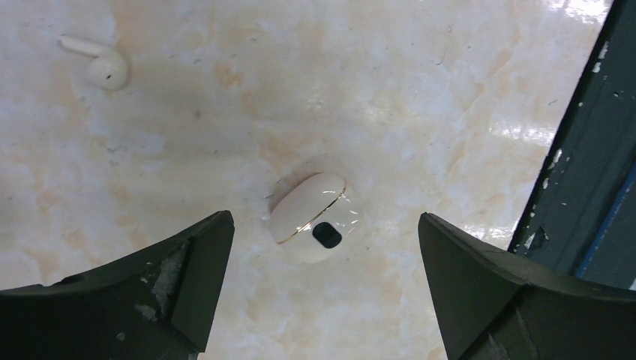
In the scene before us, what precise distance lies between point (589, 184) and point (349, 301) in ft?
0.619

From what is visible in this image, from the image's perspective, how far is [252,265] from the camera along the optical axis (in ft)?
0.695

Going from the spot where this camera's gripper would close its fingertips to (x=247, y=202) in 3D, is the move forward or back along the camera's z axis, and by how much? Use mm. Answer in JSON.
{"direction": "forward", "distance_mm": 46}

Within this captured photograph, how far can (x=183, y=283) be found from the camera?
100 mm

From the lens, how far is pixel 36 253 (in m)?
0.187

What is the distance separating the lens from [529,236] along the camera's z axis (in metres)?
0.236

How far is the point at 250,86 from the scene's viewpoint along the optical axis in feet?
0.564

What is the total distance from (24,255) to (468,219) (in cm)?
27.8

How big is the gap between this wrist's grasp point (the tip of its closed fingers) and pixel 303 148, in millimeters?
55

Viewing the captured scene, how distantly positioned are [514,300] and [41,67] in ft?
0.700

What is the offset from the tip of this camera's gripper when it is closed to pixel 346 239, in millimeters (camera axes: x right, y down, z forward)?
(16, 20, 67)

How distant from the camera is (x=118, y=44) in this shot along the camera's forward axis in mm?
156

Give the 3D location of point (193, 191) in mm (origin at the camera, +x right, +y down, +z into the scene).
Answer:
(-75, 7, 188)

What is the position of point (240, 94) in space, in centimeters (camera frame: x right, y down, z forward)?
(-4.4, -4.5, 17.3)

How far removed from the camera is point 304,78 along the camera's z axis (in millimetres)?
175

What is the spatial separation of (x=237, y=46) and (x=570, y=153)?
221mm

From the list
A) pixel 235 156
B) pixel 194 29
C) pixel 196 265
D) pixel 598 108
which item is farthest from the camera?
pixel 598 108

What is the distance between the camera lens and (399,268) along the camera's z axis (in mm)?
231

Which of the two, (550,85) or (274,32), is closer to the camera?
(274,32)

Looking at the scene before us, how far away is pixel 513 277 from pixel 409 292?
0.572ft

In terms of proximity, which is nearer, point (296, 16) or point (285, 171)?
point (296, 16)

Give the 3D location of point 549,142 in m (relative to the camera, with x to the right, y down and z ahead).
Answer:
(0.149, -0.024, 0.211)

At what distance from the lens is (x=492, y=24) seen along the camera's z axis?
0.179 metres

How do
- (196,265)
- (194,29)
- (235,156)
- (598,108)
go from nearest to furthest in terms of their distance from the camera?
(196,265) → (194,29) → (235,156) → (598,108)

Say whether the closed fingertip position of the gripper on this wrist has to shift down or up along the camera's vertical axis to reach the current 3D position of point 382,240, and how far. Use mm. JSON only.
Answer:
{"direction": "down", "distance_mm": 22}

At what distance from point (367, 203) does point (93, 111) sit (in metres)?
0.161

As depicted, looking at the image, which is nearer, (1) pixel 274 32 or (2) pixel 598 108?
(1) pixel 274 32
